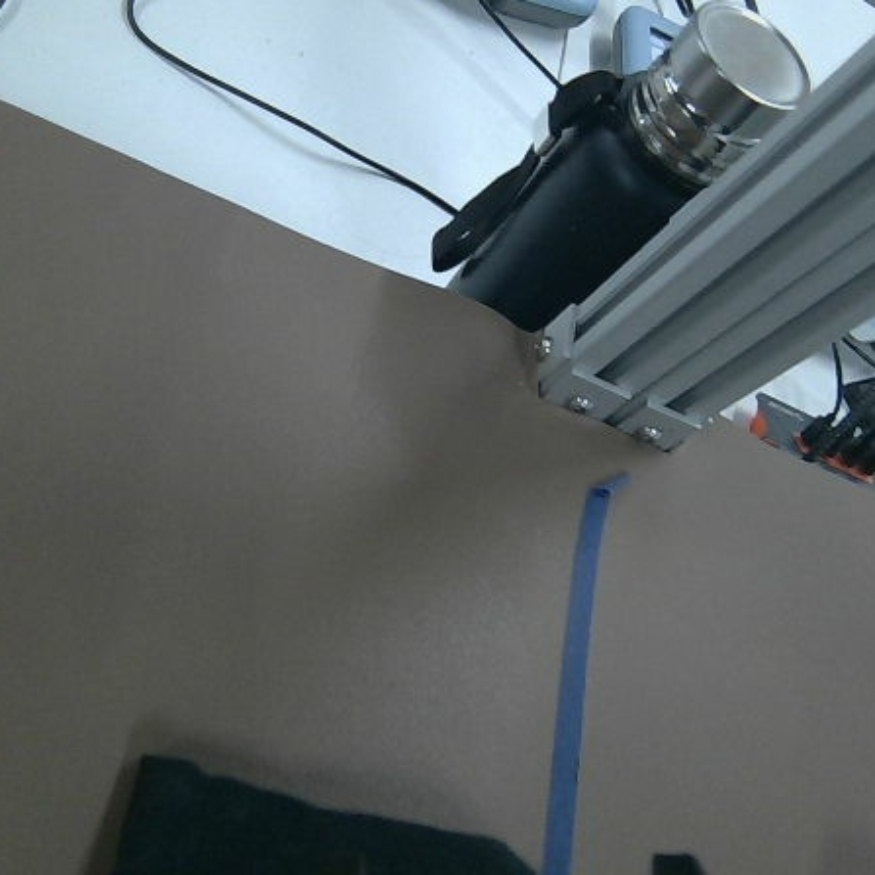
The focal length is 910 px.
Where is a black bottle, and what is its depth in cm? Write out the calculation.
Pixel: (637, 141)
Edge pixels: (464, 294), (763, 20)
Apparent size = √((763 − 464)² + (294 − 20)²) = 406 px
Real size ≈ 14.9 cm
Distance = focal length × real size / apparent size = 910 × 14.9 / 406 = 33.4 cm
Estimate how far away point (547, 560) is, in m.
0.33
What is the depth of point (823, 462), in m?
0.45
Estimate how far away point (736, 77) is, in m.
0.30
